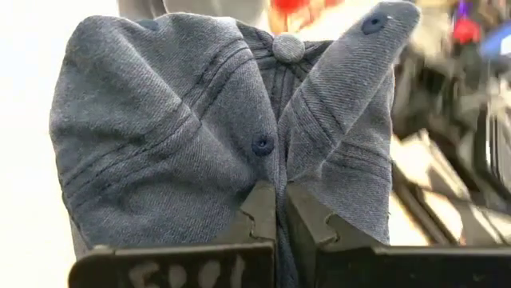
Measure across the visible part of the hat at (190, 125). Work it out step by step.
Real size: about 15.0 cm
Opposite edges: (50, 128), (390, 121)
Apparent size = sqrt((390 - 50)^2 + (128 - 121)^2) = 340 px
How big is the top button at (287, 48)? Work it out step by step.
Real size: about 1.6 cm
Opposite edges: (272, 48), (304, 48)
Apparent size = 304 - 272 = 32 px
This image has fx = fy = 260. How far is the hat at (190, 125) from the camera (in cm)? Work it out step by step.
Depth = focal length * real size / apparent size = 260 * 15.0 / 340 = 11.5 cm
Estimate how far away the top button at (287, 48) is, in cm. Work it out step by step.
Depth = focal length * real size / apparent size = 260 * 1.6 / 32 = 13.0 cm
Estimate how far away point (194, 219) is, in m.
0.105
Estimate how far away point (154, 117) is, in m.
0.105
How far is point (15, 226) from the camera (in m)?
0.326
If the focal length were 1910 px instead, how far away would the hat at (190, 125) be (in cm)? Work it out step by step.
Depth = focal length * real size / apparent size = 1910 * 15.0 / 340 = 84.3 cm
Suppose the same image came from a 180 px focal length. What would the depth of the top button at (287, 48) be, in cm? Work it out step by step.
Depth = focal length * real size / apparent size = 180 * 1.6 / 32 = 9.0 cm
